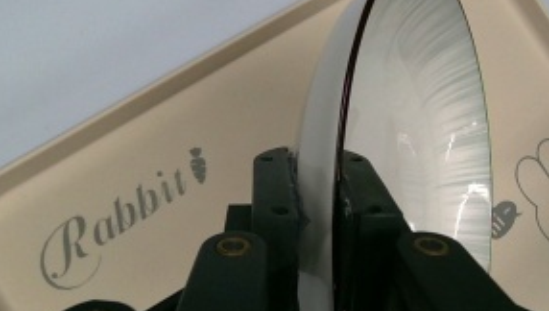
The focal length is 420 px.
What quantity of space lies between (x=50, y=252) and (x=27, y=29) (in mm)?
120

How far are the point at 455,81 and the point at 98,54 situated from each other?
0.188 m

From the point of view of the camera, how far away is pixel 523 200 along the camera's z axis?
0.882 ft

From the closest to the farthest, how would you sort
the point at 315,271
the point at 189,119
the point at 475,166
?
the point at 315,271
the point at 475,166
the point at 189,119

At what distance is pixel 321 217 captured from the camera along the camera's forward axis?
0.291ft

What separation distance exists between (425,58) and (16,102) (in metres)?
0.206

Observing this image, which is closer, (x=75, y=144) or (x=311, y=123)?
(x=311, y=123)

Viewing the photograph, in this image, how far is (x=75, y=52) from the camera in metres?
0.233

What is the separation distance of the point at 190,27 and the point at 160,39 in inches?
0.75

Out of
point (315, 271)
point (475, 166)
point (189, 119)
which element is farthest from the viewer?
point (189, 119)

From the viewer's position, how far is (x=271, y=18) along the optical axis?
0.798ft

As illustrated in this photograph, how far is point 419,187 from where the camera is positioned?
0.197m

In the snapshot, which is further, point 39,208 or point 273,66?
point 273,66

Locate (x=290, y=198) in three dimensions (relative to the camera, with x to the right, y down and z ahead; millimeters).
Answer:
(4, 10, 92)

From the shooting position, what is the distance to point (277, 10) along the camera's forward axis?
0.858ft

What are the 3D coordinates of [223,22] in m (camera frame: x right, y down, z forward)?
(-0.030, -0.079, 0.253)

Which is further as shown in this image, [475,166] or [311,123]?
[475,166]

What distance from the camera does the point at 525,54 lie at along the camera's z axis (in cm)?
29.1

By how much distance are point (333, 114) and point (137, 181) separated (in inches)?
6.18

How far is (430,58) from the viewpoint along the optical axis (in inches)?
7.33

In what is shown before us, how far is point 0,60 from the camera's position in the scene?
224 millimetres

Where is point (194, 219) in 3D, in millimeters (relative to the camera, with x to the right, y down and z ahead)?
(-43, 35, 224)
